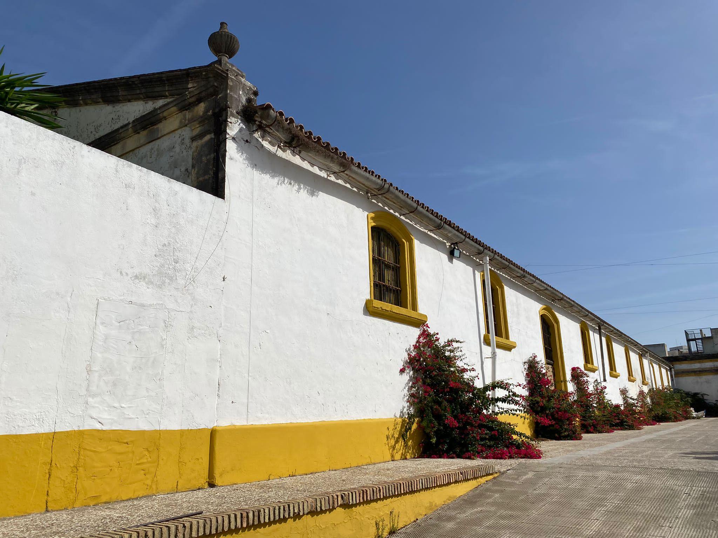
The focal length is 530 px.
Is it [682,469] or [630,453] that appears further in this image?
[630,453]

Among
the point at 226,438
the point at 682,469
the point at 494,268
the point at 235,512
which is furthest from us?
the point at 494,268

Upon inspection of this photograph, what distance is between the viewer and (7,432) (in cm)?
390

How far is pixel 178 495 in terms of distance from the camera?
474 centimetres

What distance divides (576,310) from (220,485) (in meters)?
15.4

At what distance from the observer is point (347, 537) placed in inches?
180

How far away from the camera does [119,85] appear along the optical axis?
7359 mm

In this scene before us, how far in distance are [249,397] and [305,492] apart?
135 cm

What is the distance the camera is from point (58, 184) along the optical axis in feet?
14.8

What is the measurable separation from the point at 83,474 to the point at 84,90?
226 inches

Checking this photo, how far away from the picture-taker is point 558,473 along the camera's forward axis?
6473 millimetres

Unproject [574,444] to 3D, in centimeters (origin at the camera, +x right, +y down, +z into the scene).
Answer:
(450, 367, 1109)

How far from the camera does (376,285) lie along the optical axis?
27.4 ft

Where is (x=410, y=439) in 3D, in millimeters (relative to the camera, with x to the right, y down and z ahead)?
(790, 2635, 8203)

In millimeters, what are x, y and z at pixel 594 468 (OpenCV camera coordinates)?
(2984, 2530, 6727)

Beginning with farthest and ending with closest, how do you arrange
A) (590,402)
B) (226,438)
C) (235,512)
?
1. (590,402)
2. (226,438)
3. (235,512)

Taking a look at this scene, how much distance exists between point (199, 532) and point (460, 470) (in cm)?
346

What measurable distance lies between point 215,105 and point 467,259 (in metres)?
6.65

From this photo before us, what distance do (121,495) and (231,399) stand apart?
4.46 feet

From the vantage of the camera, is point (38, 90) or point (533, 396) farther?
point (533, 396)

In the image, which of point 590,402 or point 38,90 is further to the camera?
point 590,402

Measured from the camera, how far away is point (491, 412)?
34.4 ft

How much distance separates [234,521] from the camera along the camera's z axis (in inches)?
147
